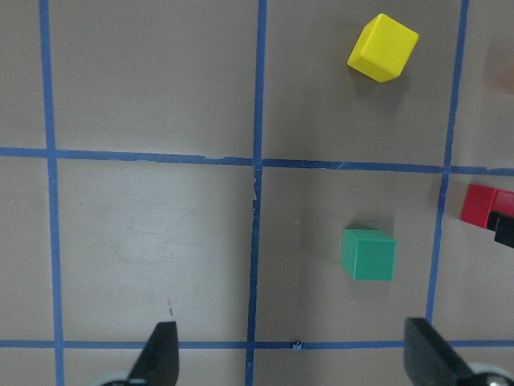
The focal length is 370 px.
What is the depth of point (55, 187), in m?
0.44
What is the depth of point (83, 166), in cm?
43.6
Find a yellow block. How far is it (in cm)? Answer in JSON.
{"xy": [382, 50], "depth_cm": 39.7}
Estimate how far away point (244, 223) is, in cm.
46.3
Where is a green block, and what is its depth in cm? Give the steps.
Location: (368, 257)
Edges: (342, 253), (394, 256)
Apparent span = √((394 − 342)² + (256 − 253)²) = 52 px
True span ≈ 6.2 cm
Depth = focal length × true span ÷ apparent span = 370 × 6.2 ÷ 52 = 44.1 cm
